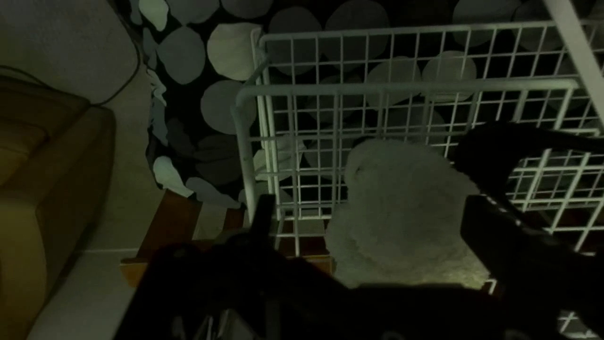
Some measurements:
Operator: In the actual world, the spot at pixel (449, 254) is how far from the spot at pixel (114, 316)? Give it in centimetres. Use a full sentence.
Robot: The distance of the spot at pixel (449, 254) from the spot at pixel (114, 316) is about 154.2 cm.
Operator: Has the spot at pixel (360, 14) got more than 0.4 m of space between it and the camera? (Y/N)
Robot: Y
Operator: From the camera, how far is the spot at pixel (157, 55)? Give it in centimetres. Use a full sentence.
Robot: From where the picture was taken, the spot at pixel (157, 55) is about 57.3 cm away.
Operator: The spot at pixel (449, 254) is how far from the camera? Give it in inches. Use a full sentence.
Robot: From the lens, the spot at pixel (449, 254) is about 7.3 in away.
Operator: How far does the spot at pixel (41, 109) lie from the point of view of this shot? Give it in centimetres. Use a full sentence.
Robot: Relative to the camera, the spot at pixel (41, 109) sits at a depth of 121.2 cm.
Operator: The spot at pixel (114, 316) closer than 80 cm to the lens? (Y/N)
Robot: N
